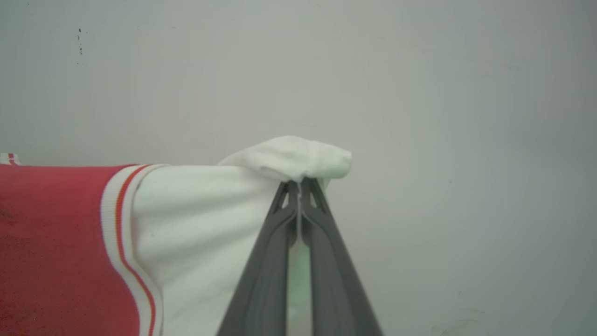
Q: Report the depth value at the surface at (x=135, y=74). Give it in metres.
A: That's 0.317 metres.
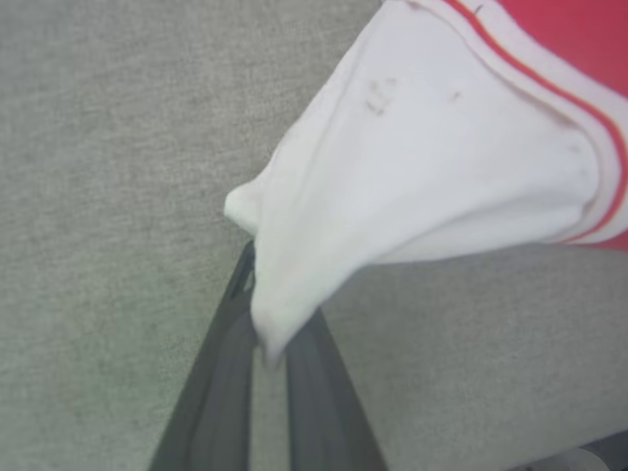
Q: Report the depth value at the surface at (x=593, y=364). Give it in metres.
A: That's 0.131 metres.
